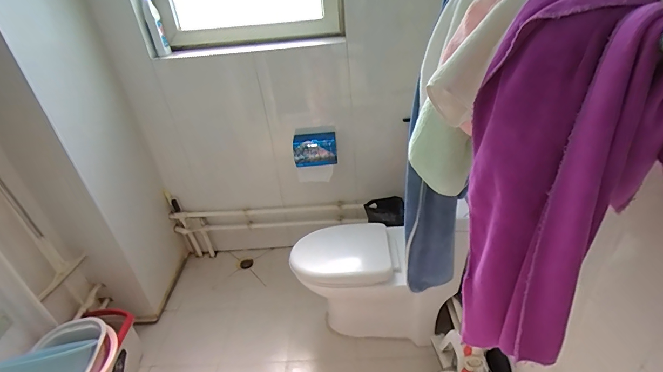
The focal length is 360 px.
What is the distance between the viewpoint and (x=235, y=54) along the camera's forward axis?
159.6 cm

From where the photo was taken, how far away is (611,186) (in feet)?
1.087

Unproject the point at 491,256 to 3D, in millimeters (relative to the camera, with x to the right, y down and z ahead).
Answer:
(201, 89, 455)

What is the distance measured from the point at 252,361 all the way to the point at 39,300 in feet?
2.693

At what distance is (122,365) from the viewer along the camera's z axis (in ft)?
4.589

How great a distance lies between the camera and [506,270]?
44.6cm

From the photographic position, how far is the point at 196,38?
1535 mm

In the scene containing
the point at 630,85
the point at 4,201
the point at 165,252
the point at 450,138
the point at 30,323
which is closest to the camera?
the point at 630,85

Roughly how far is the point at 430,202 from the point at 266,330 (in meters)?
1.073

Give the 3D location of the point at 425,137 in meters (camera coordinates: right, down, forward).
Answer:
(0.153, -0.079, 0.586)

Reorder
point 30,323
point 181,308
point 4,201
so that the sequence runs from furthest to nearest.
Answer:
point 181,308, point 30,323, point 4,201

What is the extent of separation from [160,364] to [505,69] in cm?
171.9

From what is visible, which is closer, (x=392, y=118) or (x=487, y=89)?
(x=487, y=89)

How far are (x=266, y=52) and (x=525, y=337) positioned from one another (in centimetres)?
148.7

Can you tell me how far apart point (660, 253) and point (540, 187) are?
2.754ft

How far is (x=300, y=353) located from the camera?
1517 mm

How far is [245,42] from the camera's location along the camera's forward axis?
1.531 metres

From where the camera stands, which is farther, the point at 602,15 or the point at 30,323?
the point at 30,323

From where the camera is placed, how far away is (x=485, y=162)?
416 millimetres

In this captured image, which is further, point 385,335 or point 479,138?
point 385,335

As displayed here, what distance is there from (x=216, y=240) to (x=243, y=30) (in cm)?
111.6

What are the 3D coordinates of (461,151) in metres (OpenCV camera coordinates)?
(0.205, -0.054, 0.569)

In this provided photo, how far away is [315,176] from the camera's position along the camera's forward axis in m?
1.704
